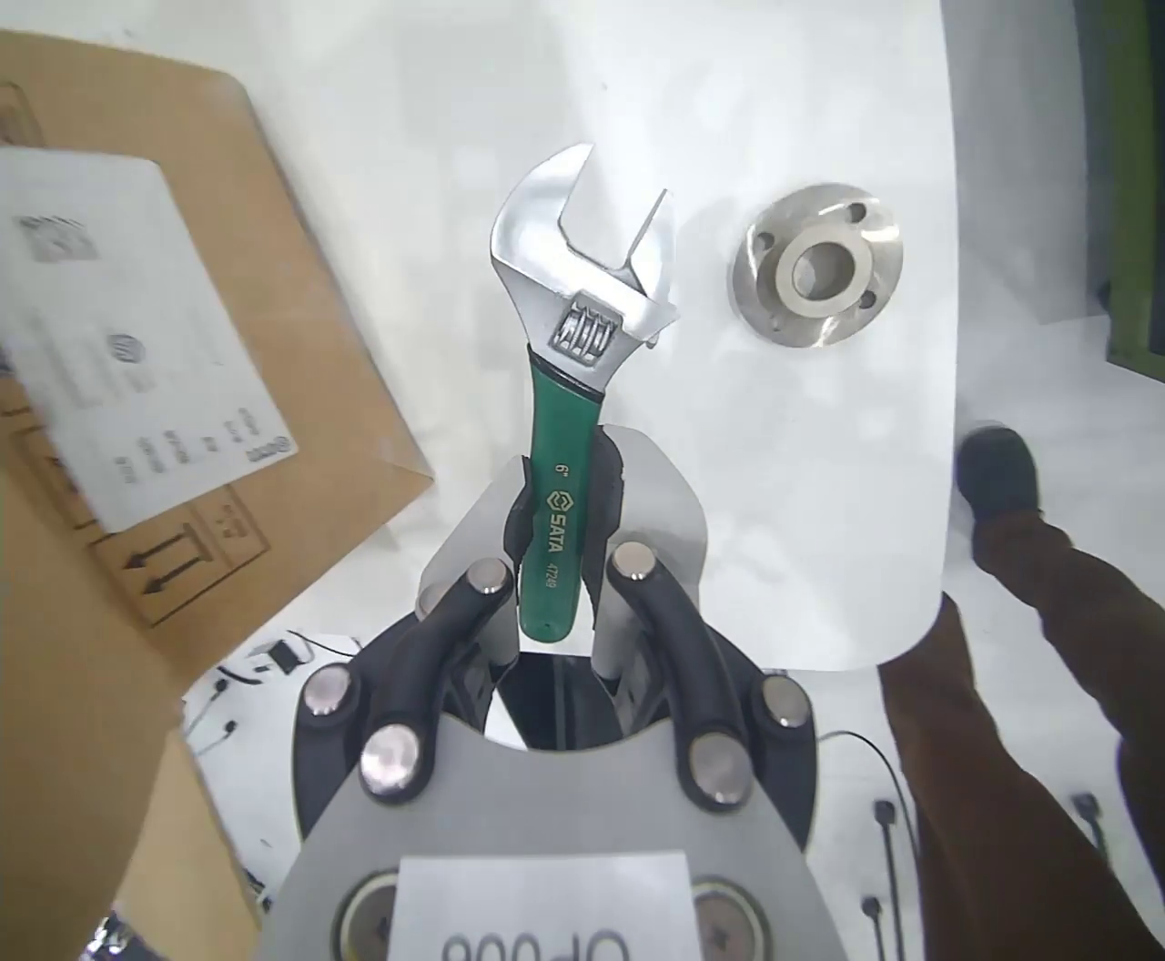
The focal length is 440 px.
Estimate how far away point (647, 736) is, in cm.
6.1
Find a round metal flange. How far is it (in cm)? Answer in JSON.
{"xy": [819, 261], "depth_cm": 14.3}
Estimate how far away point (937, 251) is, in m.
0.142
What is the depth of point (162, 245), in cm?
15.6
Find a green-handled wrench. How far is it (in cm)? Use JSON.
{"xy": [584, 315], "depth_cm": 10.4}
